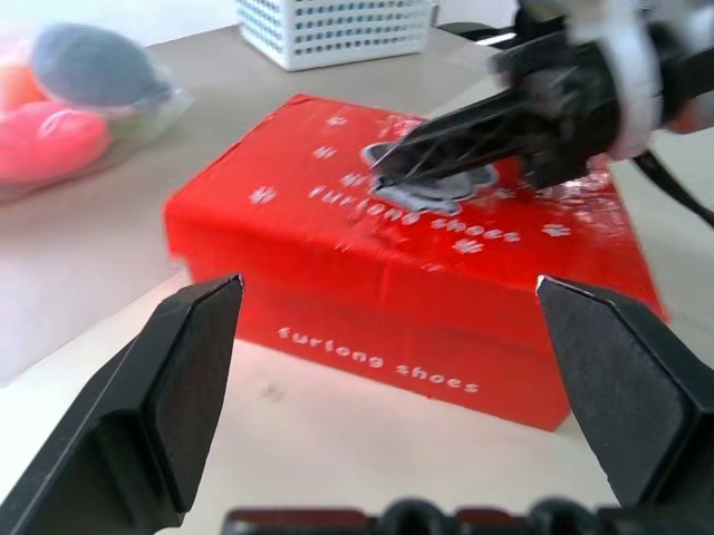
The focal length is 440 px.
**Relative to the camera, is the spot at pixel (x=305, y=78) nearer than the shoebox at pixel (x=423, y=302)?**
No.

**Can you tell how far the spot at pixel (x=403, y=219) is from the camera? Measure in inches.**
Roughly 7.4 in.

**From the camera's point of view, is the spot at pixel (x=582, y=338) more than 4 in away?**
No.

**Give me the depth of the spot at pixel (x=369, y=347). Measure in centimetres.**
Roughly 20.5 cm.

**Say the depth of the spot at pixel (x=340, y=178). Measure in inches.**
Roughly 8.3 in.

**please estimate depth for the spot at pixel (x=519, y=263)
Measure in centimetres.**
Roughly 16.9 cm.

